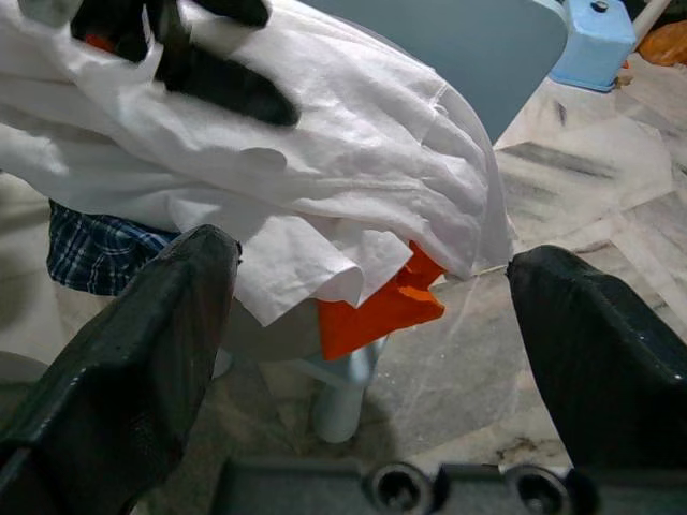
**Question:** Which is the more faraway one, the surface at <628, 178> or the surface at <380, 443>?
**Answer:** the surface at <628, 178>

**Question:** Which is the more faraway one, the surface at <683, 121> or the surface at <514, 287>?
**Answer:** the surface at <683, 121>

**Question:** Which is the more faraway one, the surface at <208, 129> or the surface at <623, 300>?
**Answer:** the surface at <208, 129>

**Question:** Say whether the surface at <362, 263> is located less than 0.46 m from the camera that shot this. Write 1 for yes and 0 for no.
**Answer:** 1

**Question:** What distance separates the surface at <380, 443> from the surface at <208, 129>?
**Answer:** 0.671 m

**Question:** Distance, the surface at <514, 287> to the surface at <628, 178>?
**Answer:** 1.362 m

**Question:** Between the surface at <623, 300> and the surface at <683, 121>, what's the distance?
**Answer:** 1.723 m

